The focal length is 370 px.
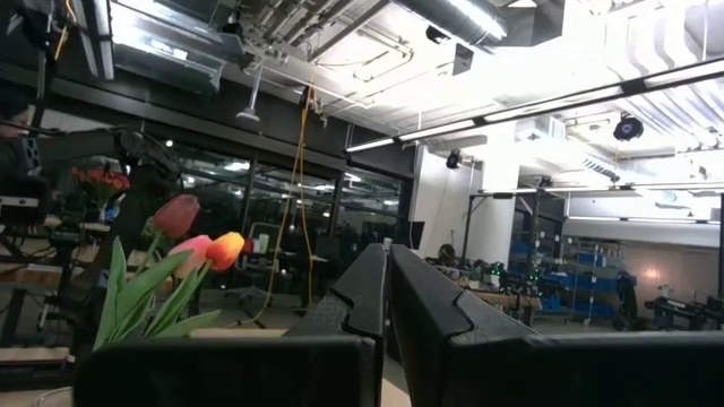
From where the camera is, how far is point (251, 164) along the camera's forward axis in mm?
4731

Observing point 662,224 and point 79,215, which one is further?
point 662,224

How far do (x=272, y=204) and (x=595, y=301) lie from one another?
14.220ft

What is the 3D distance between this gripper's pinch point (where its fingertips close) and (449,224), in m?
5.046

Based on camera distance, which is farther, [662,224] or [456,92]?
[662,224]

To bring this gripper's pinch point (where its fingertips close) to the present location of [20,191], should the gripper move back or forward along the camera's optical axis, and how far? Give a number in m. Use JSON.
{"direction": "forward", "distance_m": 0.342}

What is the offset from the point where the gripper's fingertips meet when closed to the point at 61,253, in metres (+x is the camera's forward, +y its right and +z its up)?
(1.328, -1.193, -0.196)

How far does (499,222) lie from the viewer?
4740 millimetres

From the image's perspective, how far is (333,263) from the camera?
4616 mm

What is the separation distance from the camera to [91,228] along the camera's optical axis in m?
1.743

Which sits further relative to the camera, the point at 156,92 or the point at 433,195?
the point at 433,195

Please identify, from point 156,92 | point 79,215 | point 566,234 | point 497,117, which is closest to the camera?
point 79,215

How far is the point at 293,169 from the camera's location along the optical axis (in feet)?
16.094

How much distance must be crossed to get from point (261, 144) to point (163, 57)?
1.468 metres

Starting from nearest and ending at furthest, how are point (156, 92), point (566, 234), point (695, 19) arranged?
point (695, 19) < point (156, 92) < point (566, 234)

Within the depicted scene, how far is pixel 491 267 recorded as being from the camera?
354.3cm

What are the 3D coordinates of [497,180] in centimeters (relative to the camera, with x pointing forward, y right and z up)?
(496.3, 185.0, 26.2)

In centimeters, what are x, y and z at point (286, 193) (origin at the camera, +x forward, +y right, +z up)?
(485.3, -97.0, 7.7)

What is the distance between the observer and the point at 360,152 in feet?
16.956

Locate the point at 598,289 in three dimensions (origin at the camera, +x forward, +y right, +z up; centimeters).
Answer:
(466.3, 305.8, -115.8)

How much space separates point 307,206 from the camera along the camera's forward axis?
4922mm

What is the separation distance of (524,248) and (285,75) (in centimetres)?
369.8

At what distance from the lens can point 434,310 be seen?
2.63 inches

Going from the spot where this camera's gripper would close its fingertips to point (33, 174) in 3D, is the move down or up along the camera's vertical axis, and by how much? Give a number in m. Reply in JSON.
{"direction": "up", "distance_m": 0.050}

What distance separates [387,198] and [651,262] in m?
3.421

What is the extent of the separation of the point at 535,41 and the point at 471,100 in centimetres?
147.0

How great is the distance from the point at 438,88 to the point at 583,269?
311.7cm
